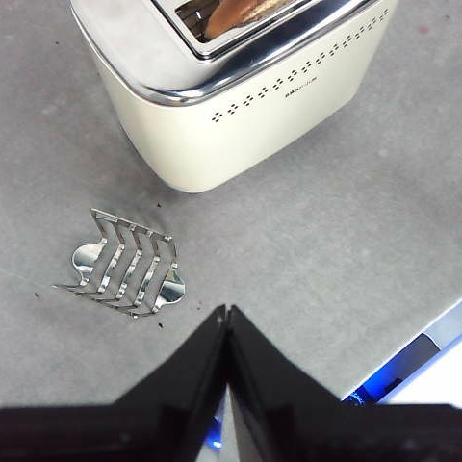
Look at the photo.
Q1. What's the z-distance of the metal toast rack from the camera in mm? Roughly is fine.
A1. 436 mm

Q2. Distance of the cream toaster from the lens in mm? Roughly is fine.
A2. 303 mm

